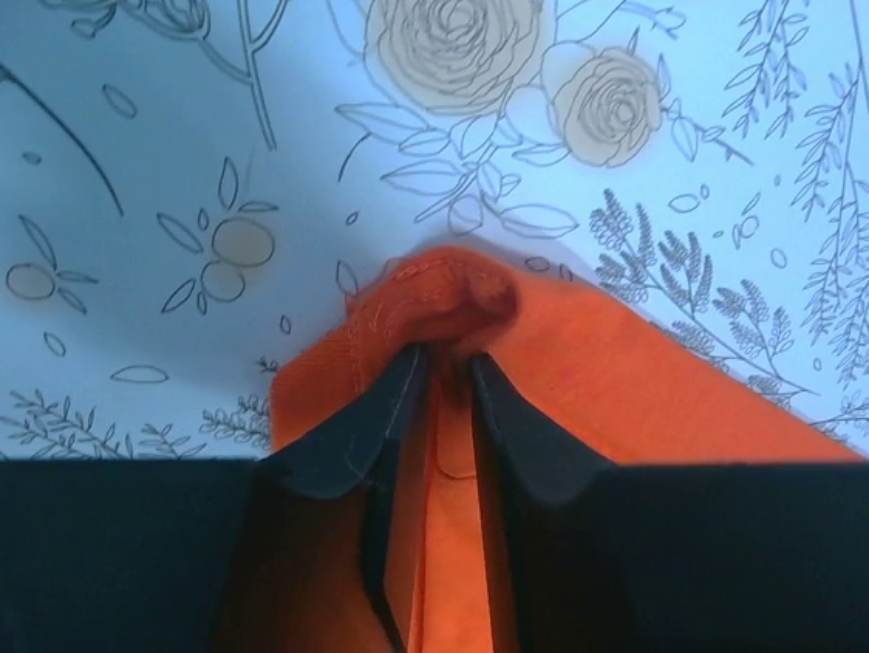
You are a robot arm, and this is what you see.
Laterally, the orange cloth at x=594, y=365 lies away from the gripper tips by 40 millimeters right.
The approach depth from the fingertips to the orange cloth is about 5 millimeters.
